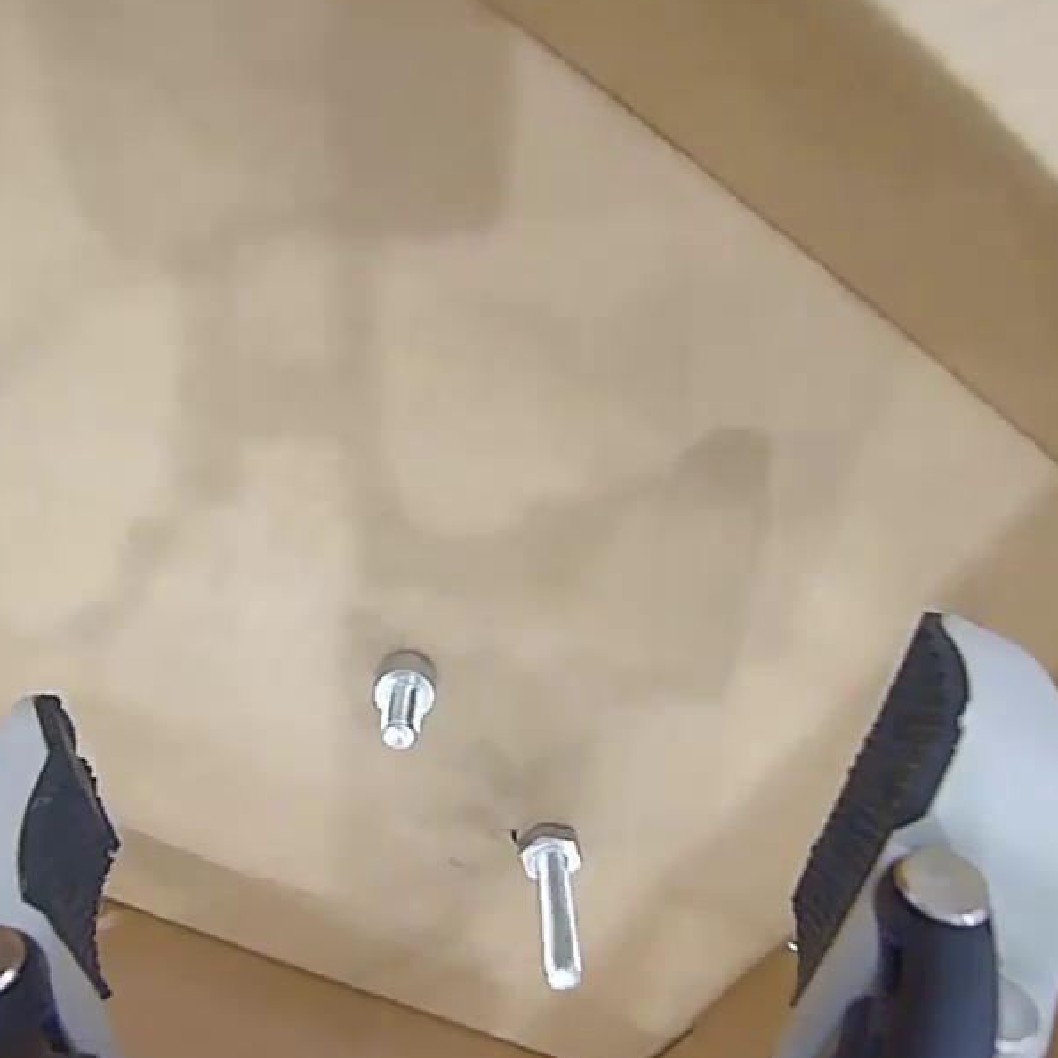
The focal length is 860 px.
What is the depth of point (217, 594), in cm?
17.0
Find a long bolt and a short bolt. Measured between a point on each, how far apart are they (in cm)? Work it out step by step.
Long bolt: at (553, 904), depth ≈ 19.3 cm
Short bolt: at (406, 694), depth ≈ 17.7 cm
Gap in the image plane ≈ 5.8 cm
Depth gap = 19.3 − 17.7 = 1.6 cm
Distance = √(gap in the image plane² + depth gap²) = √(5.8² + 1.6²) = 6.0 cm
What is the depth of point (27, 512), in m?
0.16
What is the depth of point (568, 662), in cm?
18.1
